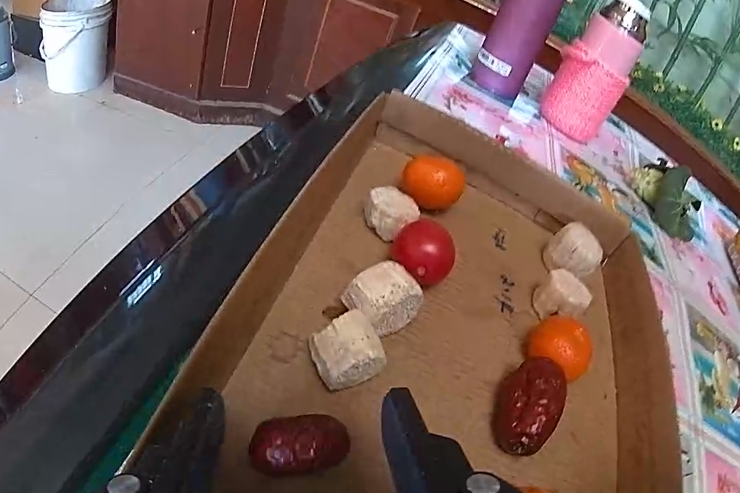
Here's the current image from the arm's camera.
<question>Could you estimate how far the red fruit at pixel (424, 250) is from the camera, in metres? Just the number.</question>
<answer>0.194</answer>
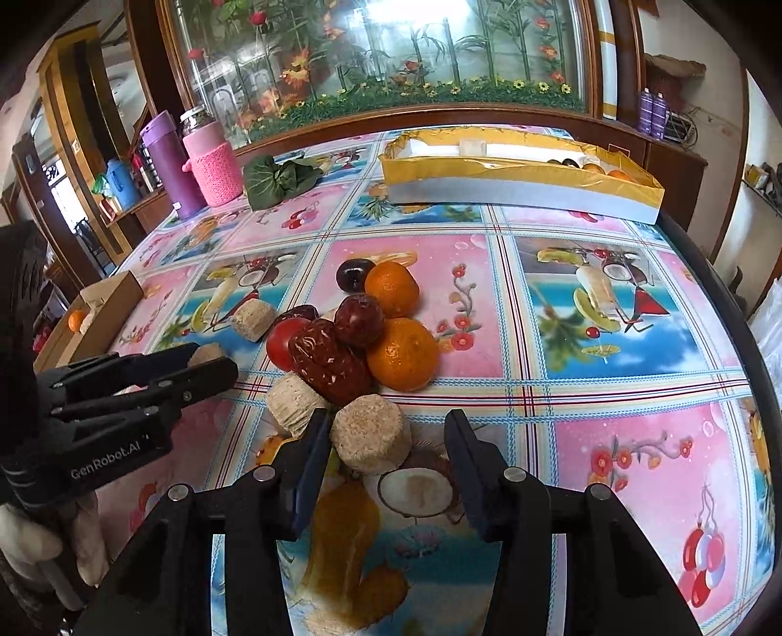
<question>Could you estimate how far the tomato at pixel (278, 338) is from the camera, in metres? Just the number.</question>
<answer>0.148</answer>
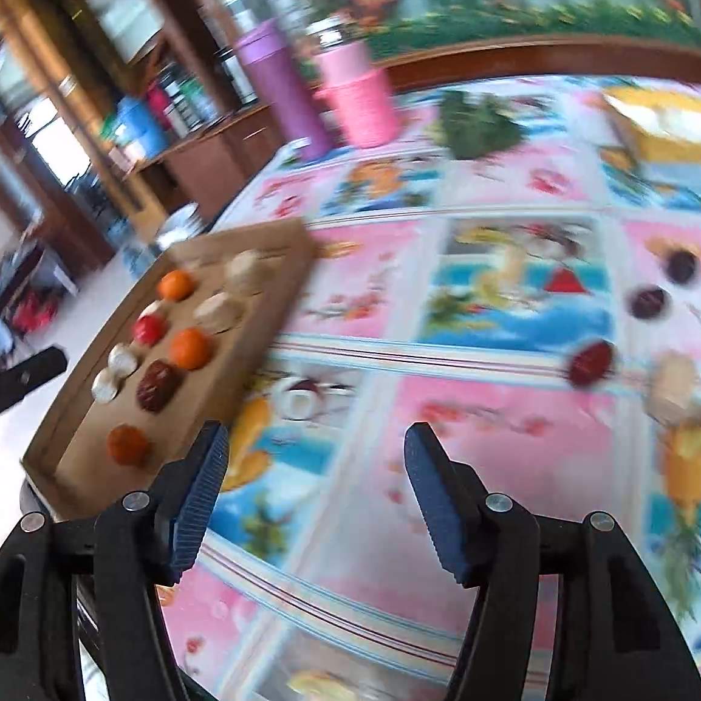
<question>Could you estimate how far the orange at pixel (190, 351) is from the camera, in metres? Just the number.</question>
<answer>0.276</answer>
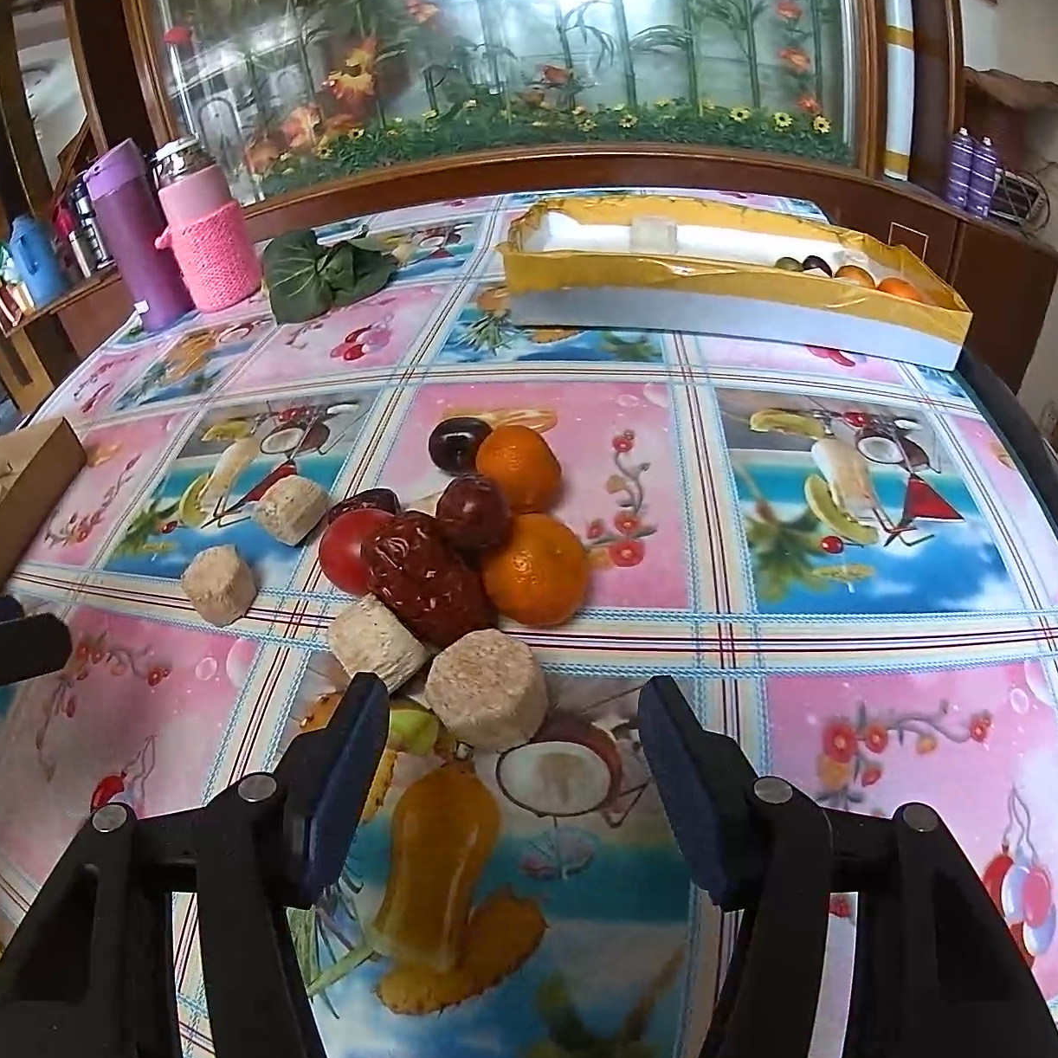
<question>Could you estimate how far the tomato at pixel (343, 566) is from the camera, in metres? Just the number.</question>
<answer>0.166</answer>
